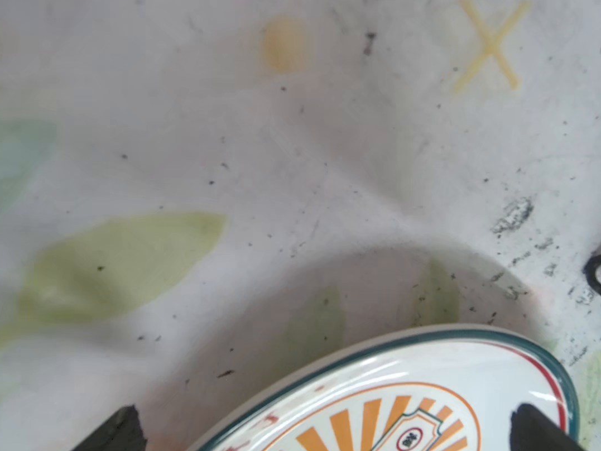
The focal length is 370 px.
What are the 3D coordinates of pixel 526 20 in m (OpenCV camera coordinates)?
(0.069, -0.058, 0.107)

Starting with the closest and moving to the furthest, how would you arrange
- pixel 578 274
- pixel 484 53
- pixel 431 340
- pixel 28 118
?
pixel 28 118 < pixel 484 53 < pixel 431 340 < pixel 578 274

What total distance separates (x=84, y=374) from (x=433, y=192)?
0.117 metres

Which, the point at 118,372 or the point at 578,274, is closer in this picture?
the point at 118,372

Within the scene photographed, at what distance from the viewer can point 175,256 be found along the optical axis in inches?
4.22

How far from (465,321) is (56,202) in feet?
0.469

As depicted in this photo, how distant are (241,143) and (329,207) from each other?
0.104 ft

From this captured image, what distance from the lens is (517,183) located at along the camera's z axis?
0.129 meters

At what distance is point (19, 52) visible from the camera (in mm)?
82

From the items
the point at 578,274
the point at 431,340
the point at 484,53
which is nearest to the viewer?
the point at 484,53

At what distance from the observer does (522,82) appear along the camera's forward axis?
115 millimetres

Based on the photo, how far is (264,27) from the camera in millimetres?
91

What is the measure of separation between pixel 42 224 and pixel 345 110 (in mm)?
80

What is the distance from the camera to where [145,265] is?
0.348ft

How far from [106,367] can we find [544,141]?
0.514 ft

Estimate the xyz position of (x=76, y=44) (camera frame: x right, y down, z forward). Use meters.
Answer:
(-0.047, -0.036, 0.084)

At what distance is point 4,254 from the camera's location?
9.6 centimetres

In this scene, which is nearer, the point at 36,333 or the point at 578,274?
the point at 36,333

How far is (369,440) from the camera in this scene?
15.1cm

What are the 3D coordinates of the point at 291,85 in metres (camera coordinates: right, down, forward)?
(-0.002, -0.034, 0.097)

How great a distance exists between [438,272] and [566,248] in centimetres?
6.3

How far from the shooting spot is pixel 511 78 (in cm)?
11.3
